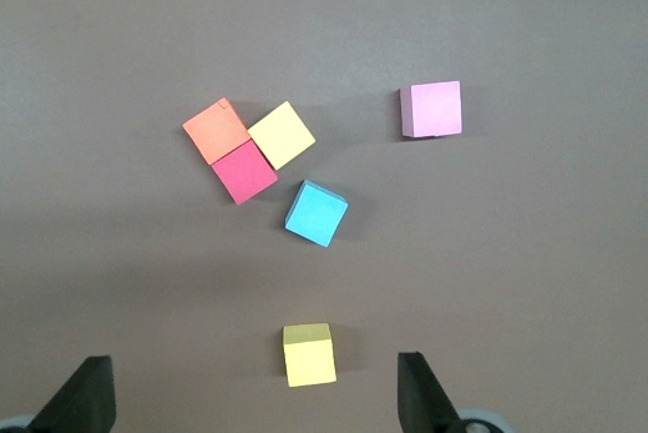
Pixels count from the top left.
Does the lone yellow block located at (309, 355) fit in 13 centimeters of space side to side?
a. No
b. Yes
b.
